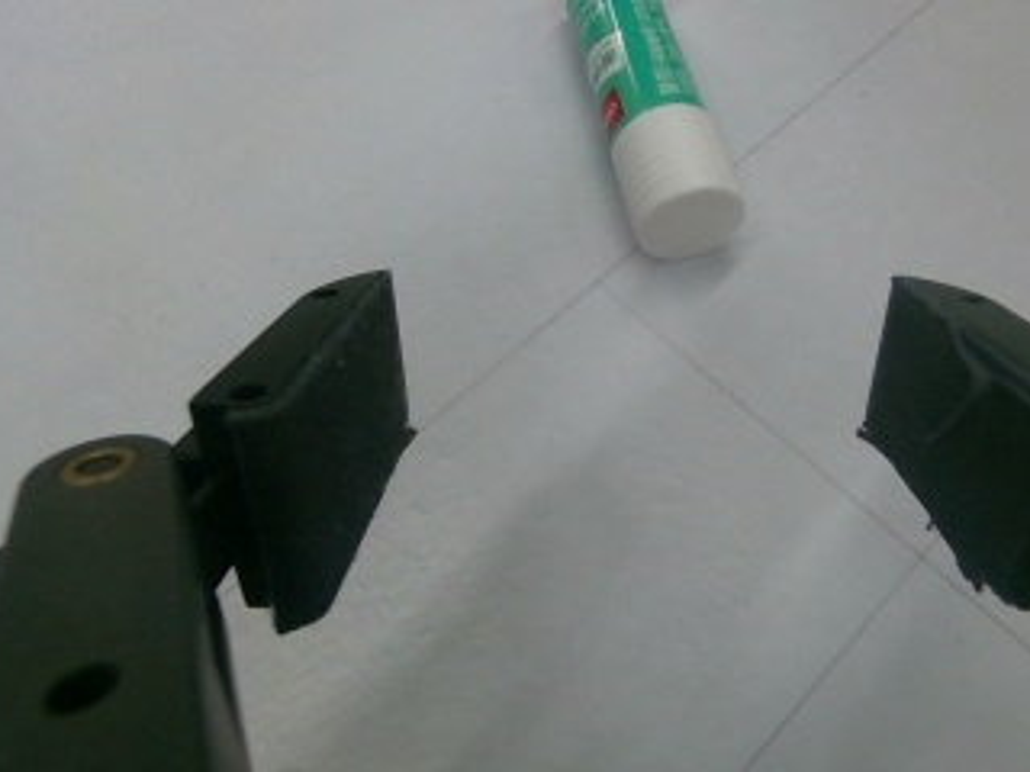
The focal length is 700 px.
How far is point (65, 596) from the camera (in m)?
0.06
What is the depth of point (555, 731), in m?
0.13
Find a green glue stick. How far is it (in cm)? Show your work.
Location: (651, 110)
Endpoints: (609, 135), (701, 107)
Apparent size = √((701 - 609)² + (135 - 107)²) = 96 px
True size ≈ 2.2 cm
Distance = focal length × true size / apparent size = 700 × 2.2 / 96 = 16.0 cm
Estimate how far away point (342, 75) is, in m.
0.20
